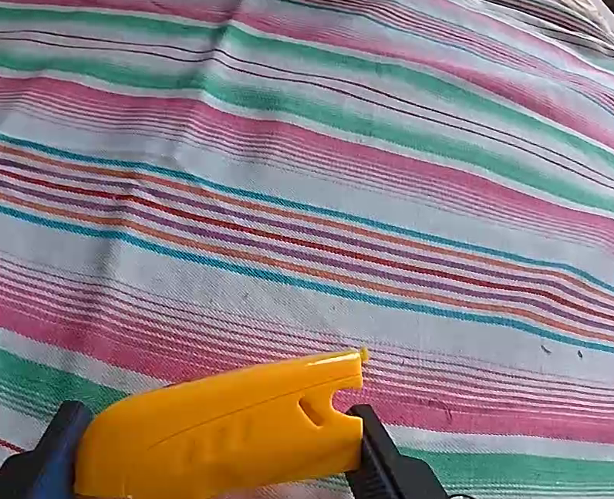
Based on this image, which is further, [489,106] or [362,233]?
[489,106]

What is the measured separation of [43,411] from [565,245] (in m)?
0.207

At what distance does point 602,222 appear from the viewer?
0.204 m

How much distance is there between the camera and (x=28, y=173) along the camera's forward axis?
14.8 centimetres

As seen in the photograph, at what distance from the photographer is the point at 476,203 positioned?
0.188 metres

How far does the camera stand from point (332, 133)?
0.191 m

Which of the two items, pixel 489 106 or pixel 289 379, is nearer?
pixel 289 379

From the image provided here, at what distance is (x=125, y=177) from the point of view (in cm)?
15.6

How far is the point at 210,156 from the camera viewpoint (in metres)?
0.170

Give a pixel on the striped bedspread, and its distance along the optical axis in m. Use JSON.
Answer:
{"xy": [296, 180], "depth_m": 0.173}

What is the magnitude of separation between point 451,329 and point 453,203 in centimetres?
5.6

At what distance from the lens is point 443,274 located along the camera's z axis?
0.164 metres

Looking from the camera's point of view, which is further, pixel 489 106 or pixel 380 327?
pixel 489 106

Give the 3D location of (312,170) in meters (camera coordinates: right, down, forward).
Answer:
(0.002, -0.030, 0.177)

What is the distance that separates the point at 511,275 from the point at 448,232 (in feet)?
0.098

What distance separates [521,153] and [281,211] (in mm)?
132

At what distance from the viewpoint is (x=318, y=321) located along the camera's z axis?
14.3 centimetres

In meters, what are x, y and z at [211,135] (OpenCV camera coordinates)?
(-0.035, -0.044, 0.176)
